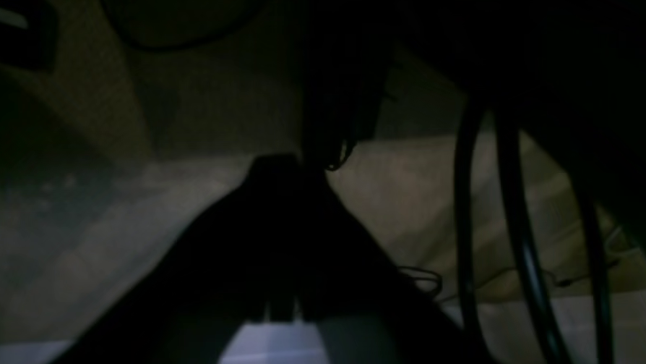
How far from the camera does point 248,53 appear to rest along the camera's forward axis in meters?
0.59

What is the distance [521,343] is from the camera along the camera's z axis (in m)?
1.30

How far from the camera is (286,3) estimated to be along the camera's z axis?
21.61 inches

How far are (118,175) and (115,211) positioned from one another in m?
0.11

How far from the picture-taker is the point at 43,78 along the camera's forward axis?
0.56 metres

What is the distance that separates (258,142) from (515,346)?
111.2 cm

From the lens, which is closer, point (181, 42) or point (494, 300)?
point (181, 42)

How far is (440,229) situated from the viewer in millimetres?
1001

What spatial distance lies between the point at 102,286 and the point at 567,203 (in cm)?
119.1

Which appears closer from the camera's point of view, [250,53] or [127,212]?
[250,53]

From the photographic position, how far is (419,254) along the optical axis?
106.0 centimetres

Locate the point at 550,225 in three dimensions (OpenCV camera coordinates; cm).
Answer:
(58.9, 11.5, 108.9)

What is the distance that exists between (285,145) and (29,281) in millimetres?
757

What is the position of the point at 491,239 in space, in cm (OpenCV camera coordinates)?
(44.7, 15.7, 110.5)

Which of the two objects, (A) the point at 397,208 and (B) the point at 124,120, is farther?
(A) the point at 397,208

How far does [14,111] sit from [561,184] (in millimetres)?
1129

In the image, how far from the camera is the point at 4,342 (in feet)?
3.58

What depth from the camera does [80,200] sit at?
0.74 m

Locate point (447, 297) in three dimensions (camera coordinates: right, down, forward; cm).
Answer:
(38.4, 36.2, 125.4)

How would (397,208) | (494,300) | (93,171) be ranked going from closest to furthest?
(93,171), (397,208), (494,300)

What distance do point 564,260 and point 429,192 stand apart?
24.27 inches

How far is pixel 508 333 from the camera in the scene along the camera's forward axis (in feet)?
4.34

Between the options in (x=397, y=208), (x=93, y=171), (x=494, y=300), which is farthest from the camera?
(x=494, y=300)
